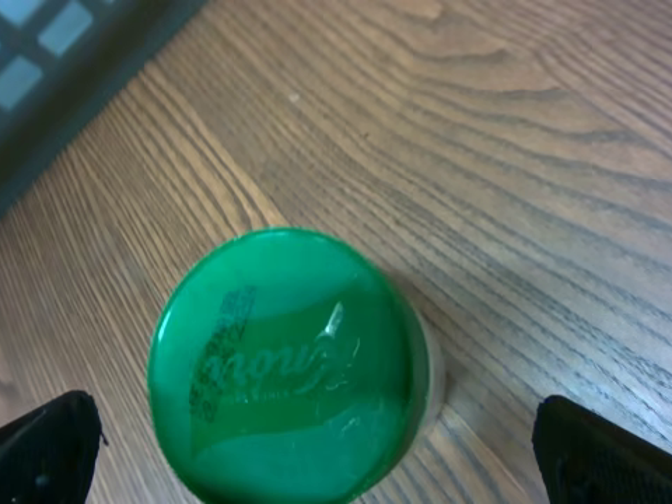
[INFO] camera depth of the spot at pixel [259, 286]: 106 millimetres
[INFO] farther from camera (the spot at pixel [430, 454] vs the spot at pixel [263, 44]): the spot at pixel [263, 44]
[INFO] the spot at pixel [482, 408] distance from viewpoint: 164 millimetres
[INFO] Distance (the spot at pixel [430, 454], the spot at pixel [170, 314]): 108 millimetres
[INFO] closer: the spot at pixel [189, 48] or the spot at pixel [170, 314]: the spot at pixel [170, 314]
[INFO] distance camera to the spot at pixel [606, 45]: 188 millimetres
